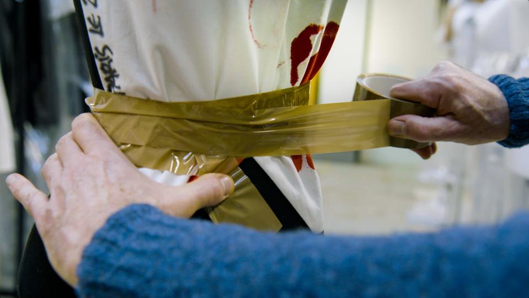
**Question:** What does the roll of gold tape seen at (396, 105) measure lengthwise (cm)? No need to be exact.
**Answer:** 9

